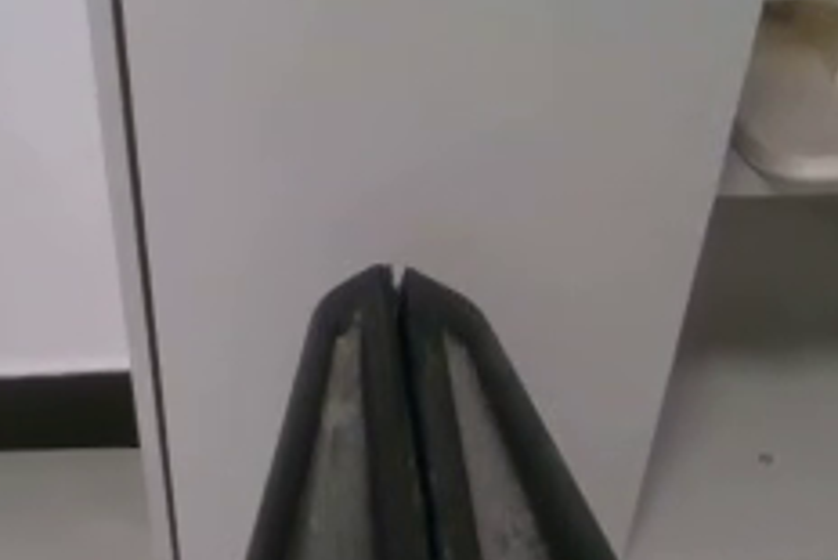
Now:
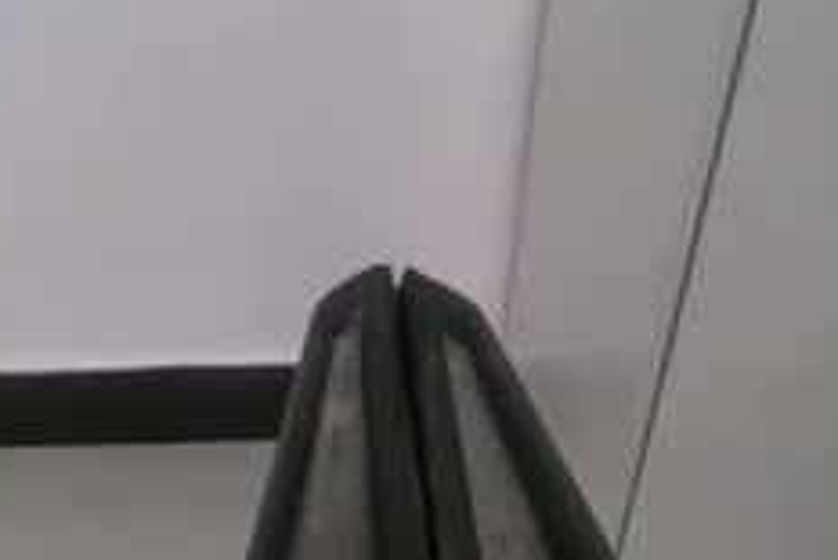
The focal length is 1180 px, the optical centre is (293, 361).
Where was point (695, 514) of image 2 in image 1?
[230, 521]
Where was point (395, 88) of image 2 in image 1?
[5, 99]
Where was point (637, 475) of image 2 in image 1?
[153, 481]
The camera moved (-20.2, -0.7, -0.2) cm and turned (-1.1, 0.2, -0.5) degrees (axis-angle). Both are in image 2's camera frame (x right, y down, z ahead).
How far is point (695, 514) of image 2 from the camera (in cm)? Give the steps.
Match in image 1: (230, 521)
Lens distortion: small
With the camera's turn undone = (230, 521) rotated by (1.1, -0.2, 0.5) degrees = (225, 497)
Shift in x = 225 - 695 = -470 px
Pixels from centre = 225 - 293 = -68 px
Depth = (focal length * move right - pixels from centre * move ahead) / shift = (1180 * (-20.2) - (-68) * (-0.2)) / (-470) = (-23836 - 13.6) / (-470) = -23849.6 / (-470) = 50.7 cm
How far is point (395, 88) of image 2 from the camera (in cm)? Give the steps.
Match in image 1: (5, 99)
Lens distortion: small
With the camera's turn undone = (5, 99) rotated by (1.1, -0.2, 0.5) degrees = (2, 72)
Shift in x = 2 - 395 = -393 px
Pixels from centre = 2 - 293 = -291 px
Depth = (focal length * move right - pixels from centre * move ahead) / shift = (1180 * (-20.2) - (-291) * (-0.2)) / (-393) = (-23836 - 58.2) / (-393) = -23894.2 / (-393) = 60.8 cm
